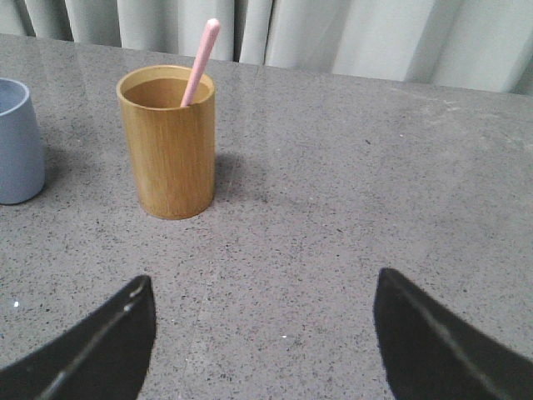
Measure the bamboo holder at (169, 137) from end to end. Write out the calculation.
Real size ≈ 14.5 cm
Edges: (165, 65), (165, 217)
Size in the image = 217 - 65 = 152 px
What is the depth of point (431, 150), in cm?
54.3
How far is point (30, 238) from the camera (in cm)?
38.1
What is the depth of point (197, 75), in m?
0.30
